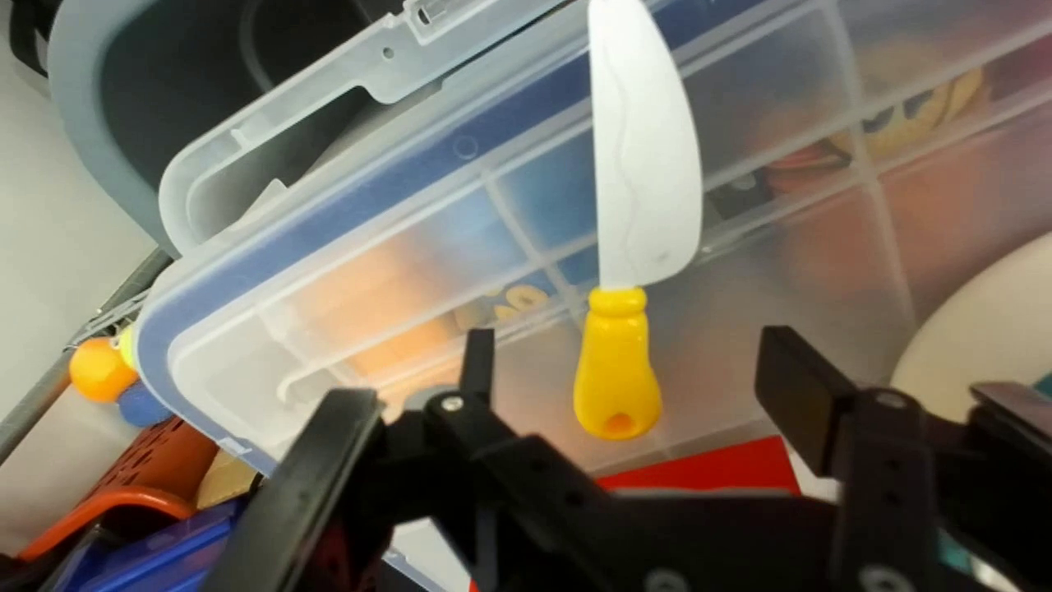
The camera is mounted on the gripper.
What's the range from the camera to the knife handle located at x=615, y=385?
17 centimetres
How wide is the knife handle located at x=615, y=385 from the gripper's point of view?
2 centimetres
how big is the knife handle located at x=615, y=385 lengthwise
4 centimetres
